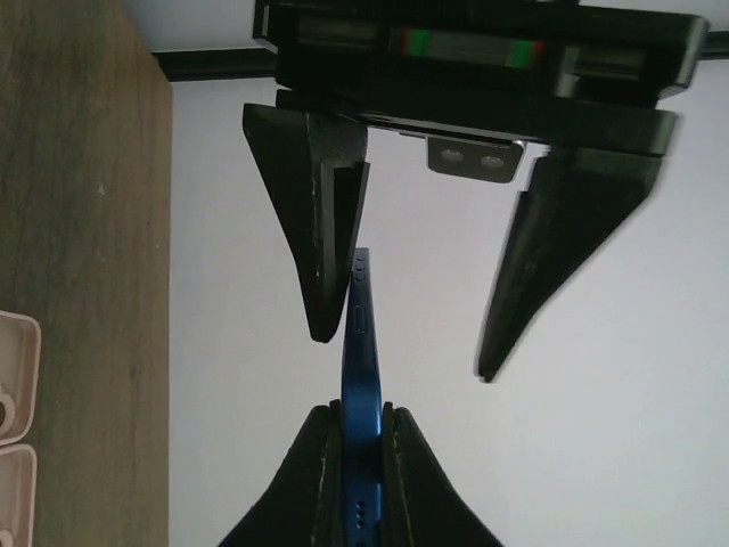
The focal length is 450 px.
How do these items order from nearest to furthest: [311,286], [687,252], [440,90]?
[440,90] < [311,286] < [687,252]

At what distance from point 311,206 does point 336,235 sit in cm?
3.5

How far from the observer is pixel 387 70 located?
0.103m

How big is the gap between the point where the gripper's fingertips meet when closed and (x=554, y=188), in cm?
7.0

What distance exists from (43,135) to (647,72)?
0.380 m

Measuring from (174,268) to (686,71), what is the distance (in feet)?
1.961

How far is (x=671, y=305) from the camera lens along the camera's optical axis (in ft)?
1.983

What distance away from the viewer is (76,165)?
363 mm

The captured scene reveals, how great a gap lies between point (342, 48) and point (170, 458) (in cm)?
57.7

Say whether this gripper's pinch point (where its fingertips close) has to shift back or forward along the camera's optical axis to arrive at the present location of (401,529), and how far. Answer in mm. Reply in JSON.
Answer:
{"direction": "back", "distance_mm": 41}

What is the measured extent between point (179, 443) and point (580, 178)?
58.3cm

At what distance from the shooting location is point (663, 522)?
0.554 metres

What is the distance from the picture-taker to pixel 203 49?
2.065 ft

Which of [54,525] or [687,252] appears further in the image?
[687,252]

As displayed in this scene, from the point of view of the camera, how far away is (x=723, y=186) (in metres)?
0.638

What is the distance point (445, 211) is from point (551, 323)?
0.682 feet

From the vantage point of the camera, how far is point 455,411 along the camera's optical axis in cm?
57.2

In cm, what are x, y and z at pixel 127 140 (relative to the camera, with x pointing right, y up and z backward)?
(-24.4, 13.8, -45.8)

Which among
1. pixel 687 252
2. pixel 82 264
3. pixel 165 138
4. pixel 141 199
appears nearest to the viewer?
pixel 82 264

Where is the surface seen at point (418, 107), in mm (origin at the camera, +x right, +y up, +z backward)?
(13, 39, -103)

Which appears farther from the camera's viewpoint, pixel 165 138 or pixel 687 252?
pixel 687 252

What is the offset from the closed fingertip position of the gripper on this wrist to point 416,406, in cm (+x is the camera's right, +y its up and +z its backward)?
(6.8, -13.7, -47.6)

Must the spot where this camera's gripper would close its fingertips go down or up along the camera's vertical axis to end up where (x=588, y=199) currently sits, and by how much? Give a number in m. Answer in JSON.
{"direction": "up", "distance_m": 0.051}

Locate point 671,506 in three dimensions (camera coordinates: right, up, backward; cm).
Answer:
(39.2, -29.6, -55.8)

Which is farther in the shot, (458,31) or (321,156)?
(321,156)

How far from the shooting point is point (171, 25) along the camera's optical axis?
0.581m

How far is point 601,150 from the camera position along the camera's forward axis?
96mm
